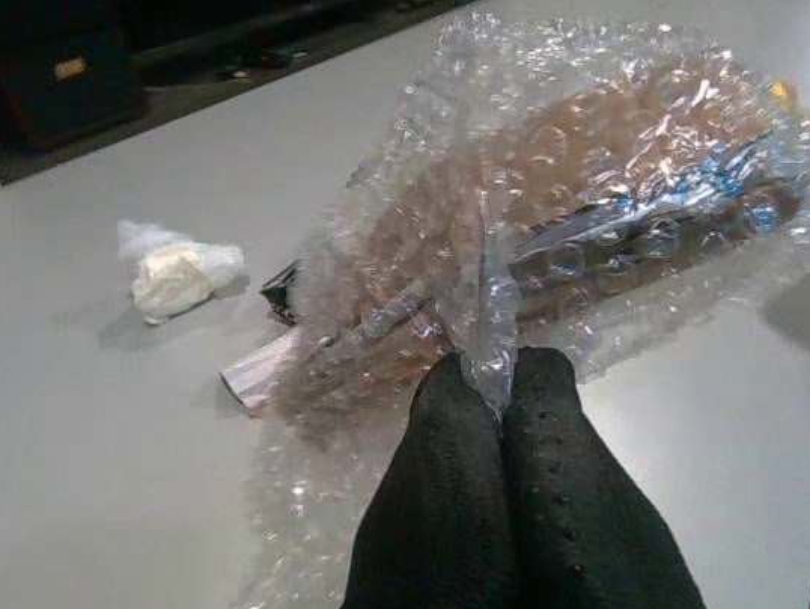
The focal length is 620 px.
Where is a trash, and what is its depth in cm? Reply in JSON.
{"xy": [178, 272], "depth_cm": 33.4}
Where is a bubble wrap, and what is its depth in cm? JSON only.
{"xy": [575, 184], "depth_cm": 10.1}
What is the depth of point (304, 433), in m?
0.14
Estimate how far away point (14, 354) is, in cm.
34.3
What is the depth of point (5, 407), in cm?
30.6
